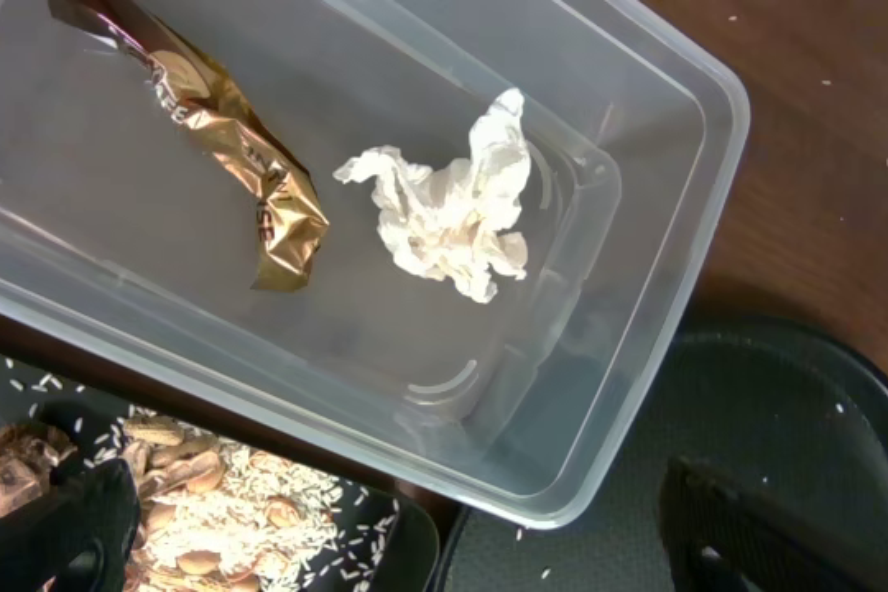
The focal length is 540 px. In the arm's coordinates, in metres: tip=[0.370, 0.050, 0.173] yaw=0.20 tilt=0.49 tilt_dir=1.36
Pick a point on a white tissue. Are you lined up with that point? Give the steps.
White tissue: pixel (449, 206)
Spot straight below the gripper: (323, 360)
Gap right in the picture ≈ 0.053 m
Gap up in the picture ≈ 0.073 m
Picture right, in the arm's axes = (cos(yaw), sin(yaw)) = (cos(0.20), sin(0.20)) = (0.980, 0.199)
Picture up, in the arm's axes = (-sin(yaw), cos(yaw)) = (-0.199, 0.980)
Move = gap right · picture right + gap up · picture up = 0.053 · (0.980, 0.199) + 0.073 · (-0.199, 0.980) = (0.037, 0.082) m
Target = tip + move = (0.370, 0.050) + (0.037, 0.082) = (0.407, 0.132) m
Length of the move = √(0.037² + 0.082²) = 0.090 m
Lined up (within 0.02 m)? 0.090 ≥ 0.02, so no
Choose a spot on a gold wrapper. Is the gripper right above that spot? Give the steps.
Gold wrapper: pixel (204, 101)
Spot straight below the gripper: (323, 360)
Gap right in the picture ≈ -0.054 m
Gap up in the picture ≈ 0.116 m
Picture right, in the arm's axes = (cos(yaw), sin(yaw)) = (cos(0.20), sin(0.20)) = (0.980, 0.199)
Picture up, in the arm's axes = (-sin(yaw), cos(yaw)) = (-0.199, 0.980)
Move = gap right · picture right + gap up · picture up = -0.054 · (0.980, 0.199) + 0.116 · (-0.199, 0.980) = (-0.076, 0.103) m
Target = tip + move = (0.370, 0.050) + (-0.076, 0.103) = (0.294, 0.153) m
Length of the move = √((-0.076)² + 0.103²) = 0.128 m
Lined up (within 0.02 m)? 0.128 ≥ 0.02, so no
